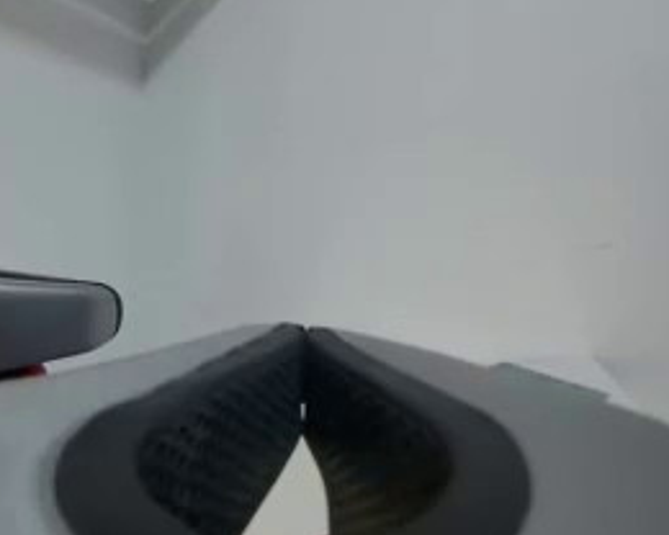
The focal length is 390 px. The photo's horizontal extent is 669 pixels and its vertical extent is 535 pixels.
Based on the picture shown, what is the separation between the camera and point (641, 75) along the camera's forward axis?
729mm

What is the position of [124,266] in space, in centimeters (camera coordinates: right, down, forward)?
(-66.2, 2.6, 117.3)

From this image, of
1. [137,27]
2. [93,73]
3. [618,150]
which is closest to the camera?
[618,150]

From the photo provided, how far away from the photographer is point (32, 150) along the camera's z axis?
0.819 meters

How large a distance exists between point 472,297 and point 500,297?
65mm

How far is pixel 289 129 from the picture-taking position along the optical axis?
0.995 meters

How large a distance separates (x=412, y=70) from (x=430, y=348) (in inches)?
26.93

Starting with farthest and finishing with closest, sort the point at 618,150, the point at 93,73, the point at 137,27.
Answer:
the point at 137,27 → the point at 93,73 → the point at 618,150

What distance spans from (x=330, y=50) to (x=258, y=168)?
1.268 ft

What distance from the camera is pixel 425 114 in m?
0.889

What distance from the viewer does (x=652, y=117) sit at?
0.741 m

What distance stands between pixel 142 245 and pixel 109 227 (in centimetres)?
12.1

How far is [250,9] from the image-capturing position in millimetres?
980

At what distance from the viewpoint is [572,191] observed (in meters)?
0.824

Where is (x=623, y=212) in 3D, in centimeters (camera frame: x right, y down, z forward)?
(66.5, -8.4, 79.7)

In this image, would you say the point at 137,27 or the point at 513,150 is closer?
the point at 513,150

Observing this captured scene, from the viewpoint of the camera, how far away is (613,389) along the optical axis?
27.25 inches

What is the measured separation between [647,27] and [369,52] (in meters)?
0.733

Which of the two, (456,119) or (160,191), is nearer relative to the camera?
(456,119)

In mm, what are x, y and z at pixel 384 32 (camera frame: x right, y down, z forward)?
(143, -602, 884)

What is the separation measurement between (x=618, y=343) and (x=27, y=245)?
4.725ft

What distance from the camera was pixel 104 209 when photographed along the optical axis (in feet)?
3.539

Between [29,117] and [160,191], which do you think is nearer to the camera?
[29,117]
